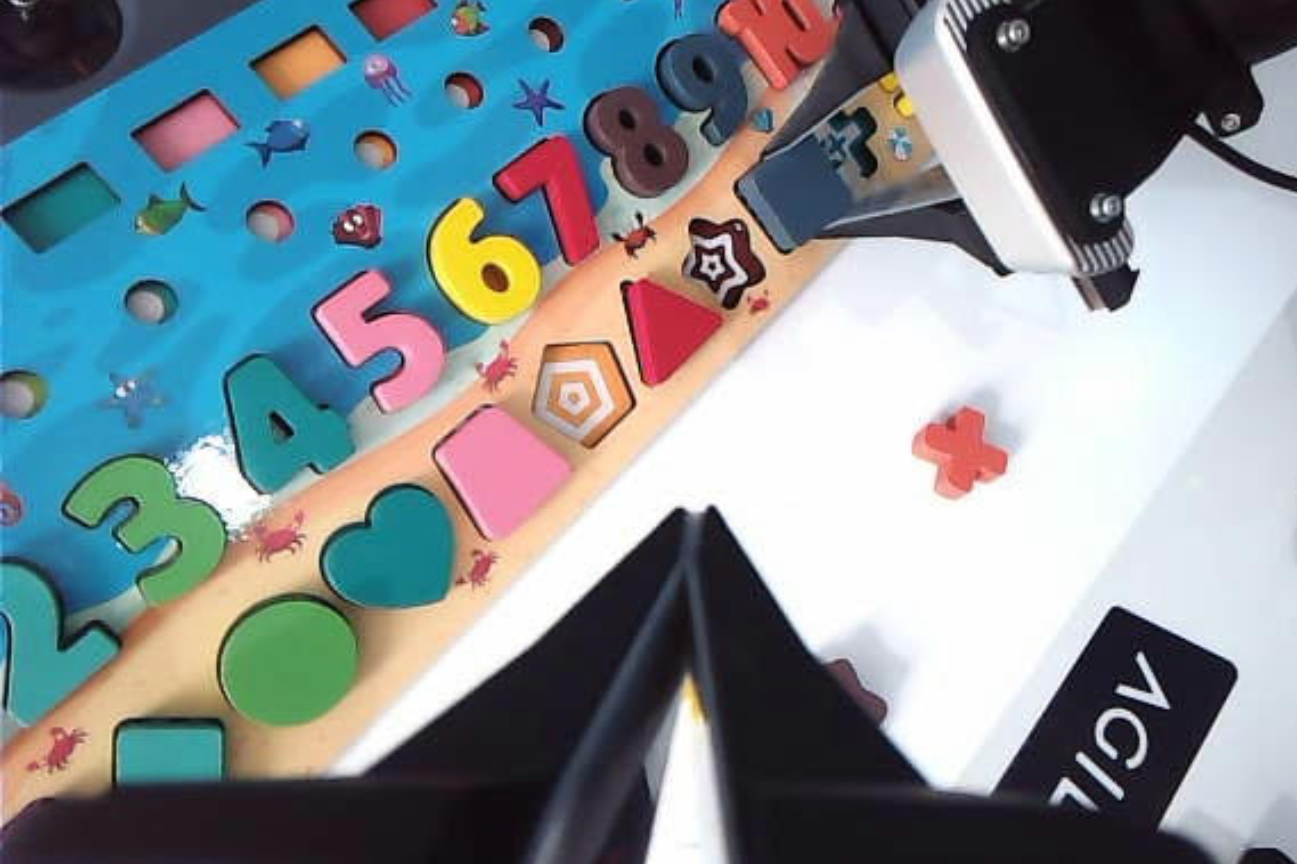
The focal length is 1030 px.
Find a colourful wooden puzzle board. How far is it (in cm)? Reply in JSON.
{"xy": [575, 390], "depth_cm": 34.2}
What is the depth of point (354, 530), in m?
0.297
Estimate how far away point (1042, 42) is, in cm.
23.6
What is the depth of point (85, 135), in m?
0.285
